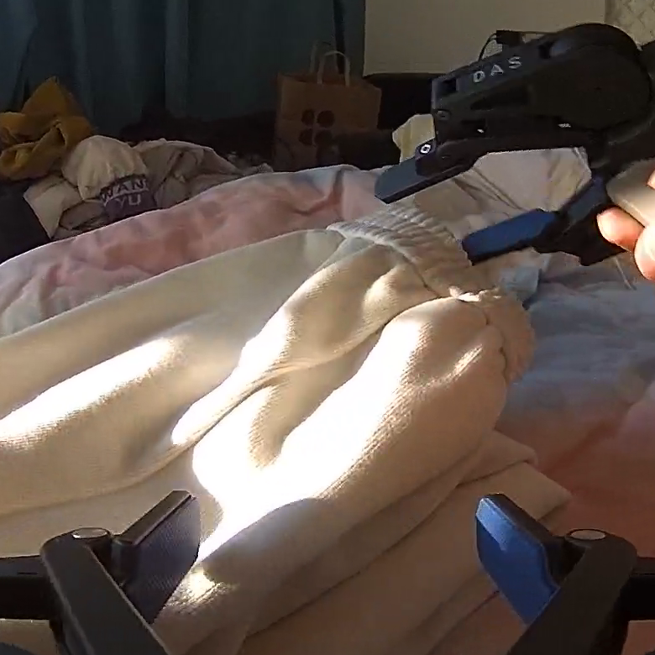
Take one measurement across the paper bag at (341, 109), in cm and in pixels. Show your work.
Actual span: about 28.5 cm
Opposite edges: (277, 106), (379, 111)
Span in the image = sqrt((379 - 277)^2 + (111 - 106)^2) = 102 px
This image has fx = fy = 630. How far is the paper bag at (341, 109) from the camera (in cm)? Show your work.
Depth = focal length * actual span / span in the image = 630 * 28.5 / 102 = 176.0 cm
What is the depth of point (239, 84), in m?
1.771
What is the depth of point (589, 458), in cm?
32.7
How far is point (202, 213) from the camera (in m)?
0.652
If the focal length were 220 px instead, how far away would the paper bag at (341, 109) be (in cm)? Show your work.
Depth = focal length * actual span / span in the image = 220 * 28.5 / 102 = 61.5 cm
